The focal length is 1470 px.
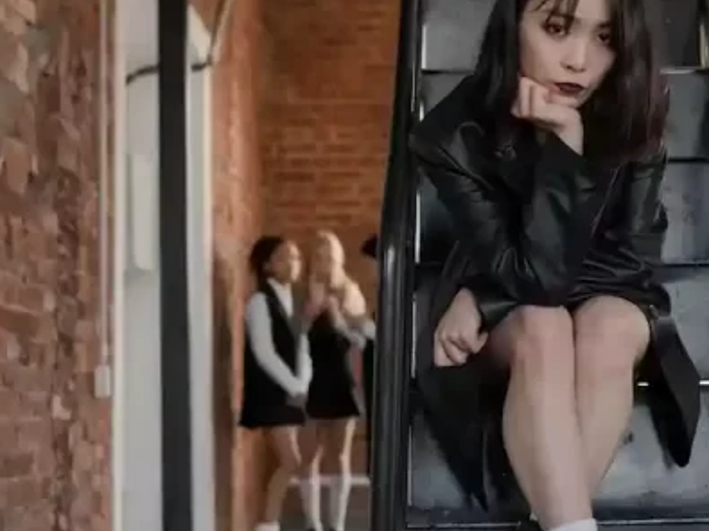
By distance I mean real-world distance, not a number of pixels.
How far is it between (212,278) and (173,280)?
1.32 meters

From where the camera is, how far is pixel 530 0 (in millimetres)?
2211

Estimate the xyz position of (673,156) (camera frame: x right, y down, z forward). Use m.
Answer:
(0.63, -0.22, 2.88)

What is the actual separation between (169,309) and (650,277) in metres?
3.30

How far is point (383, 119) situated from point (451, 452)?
5.95 metres

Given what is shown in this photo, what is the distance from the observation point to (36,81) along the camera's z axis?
3.92m

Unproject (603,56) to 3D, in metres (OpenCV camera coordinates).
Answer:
(0.37, -0.31, 2.19)

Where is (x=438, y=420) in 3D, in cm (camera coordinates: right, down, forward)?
(13, 24, 230)

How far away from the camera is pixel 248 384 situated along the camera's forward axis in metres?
6.58

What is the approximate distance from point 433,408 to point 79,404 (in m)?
2.23

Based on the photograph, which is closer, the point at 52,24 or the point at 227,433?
the point at 52,24

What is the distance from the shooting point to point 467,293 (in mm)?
2163

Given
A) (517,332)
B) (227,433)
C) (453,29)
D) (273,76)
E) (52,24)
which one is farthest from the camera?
(273,76)

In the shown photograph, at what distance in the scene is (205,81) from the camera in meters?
6.43

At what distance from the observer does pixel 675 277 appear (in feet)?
8.66

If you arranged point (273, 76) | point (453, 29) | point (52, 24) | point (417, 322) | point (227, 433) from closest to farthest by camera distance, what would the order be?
point (417, 322) < point (453, 29) < point (52, 24) < point (227, 433) < point (273, 76)

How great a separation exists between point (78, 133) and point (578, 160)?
2.46 metres

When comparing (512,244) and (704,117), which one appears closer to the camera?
(512,244)

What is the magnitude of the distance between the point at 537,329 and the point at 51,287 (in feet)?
7.39

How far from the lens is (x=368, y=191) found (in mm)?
8201

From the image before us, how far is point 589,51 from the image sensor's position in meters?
2.19

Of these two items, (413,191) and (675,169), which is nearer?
(413,191)

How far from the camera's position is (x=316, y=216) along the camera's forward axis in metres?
8.23
